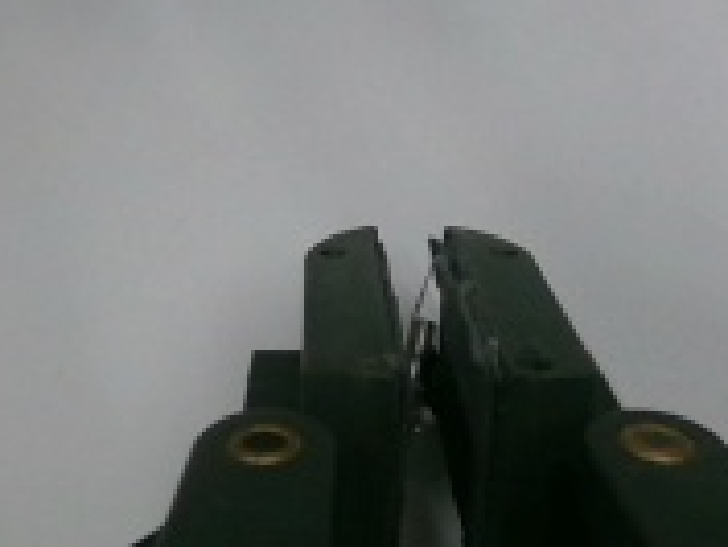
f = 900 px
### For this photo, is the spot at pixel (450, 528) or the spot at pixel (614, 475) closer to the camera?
the spot at pixel (614, 475)

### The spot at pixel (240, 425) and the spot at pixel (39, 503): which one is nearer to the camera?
the spot at pixel (240, 425)

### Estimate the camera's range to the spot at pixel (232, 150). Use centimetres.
13.4 cm

